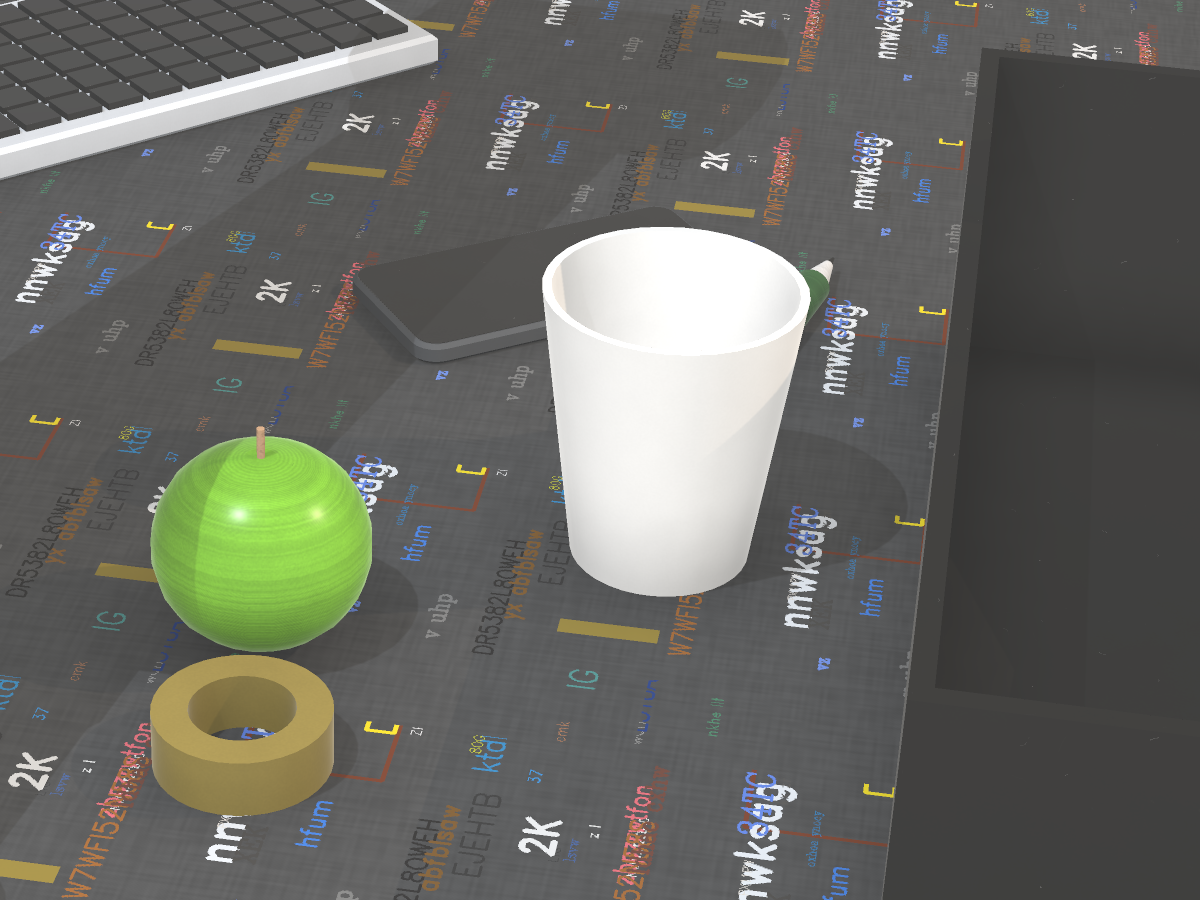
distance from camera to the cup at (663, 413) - 94.6 centimeters
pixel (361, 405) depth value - 108.8 centimeters
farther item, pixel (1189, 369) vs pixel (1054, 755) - pixel (1189, 369)
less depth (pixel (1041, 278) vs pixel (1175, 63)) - pixel (1041, 278)
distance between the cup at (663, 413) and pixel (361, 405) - 17.6 centimeters
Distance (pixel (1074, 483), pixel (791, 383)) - 11.6 centimeters
